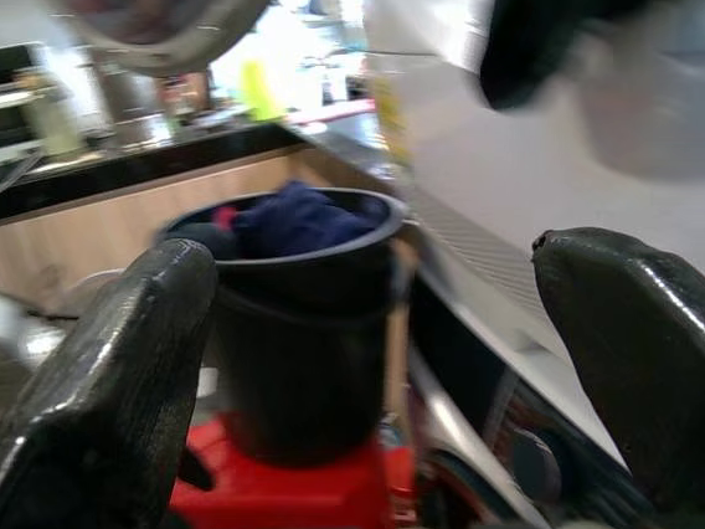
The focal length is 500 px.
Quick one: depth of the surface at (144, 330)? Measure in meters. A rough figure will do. 0.06 m
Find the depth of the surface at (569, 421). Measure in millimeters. 317 mm
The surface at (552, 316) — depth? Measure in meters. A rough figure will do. 0.10 m
